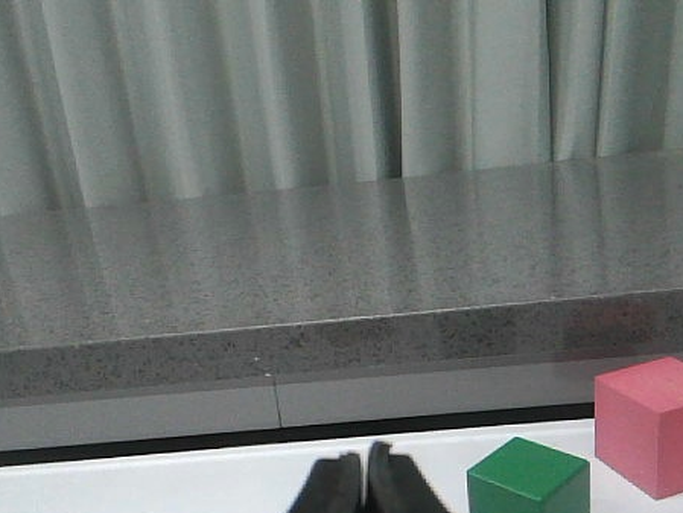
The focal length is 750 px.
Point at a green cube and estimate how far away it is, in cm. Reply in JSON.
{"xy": [530, 504], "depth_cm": 38.3}
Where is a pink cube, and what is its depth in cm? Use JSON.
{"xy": [667, 425], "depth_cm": 43.1}
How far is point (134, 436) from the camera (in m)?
0.582
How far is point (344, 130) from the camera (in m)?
1.079
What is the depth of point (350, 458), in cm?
11.0
